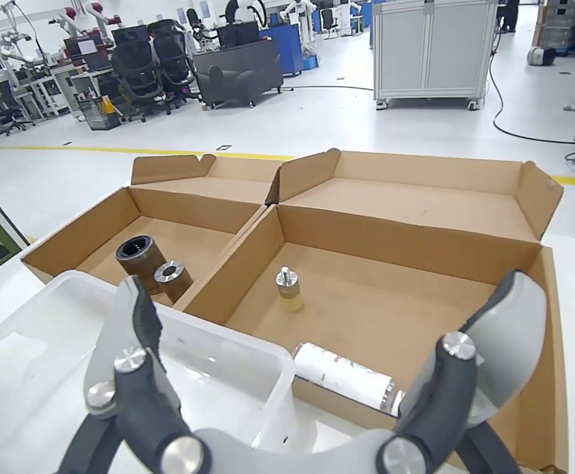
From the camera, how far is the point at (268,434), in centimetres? 17.8cm.
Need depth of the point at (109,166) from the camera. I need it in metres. 2.794m.
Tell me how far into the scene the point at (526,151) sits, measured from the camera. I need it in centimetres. 159.8cm.
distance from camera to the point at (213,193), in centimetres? 49.4cm.
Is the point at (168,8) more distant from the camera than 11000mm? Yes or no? No.
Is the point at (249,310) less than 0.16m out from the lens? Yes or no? No.
